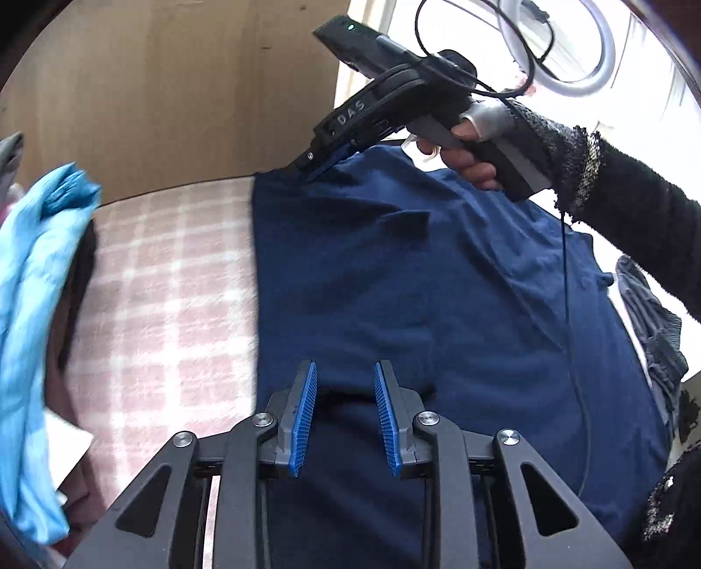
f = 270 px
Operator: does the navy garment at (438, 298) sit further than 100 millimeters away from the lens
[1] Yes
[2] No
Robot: 1
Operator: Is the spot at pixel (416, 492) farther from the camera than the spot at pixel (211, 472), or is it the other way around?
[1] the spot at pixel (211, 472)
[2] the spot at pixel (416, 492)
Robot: 2
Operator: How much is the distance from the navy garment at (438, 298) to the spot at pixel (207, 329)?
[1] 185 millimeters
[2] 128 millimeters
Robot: 1
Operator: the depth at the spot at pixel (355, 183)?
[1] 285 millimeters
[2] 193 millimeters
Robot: 1
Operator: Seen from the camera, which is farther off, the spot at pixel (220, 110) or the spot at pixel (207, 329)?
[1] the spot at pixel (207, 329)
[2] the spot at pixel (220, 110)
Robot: 2
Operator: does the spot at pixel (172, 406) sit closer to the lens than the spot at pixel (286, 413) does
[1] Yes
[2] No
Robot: 2
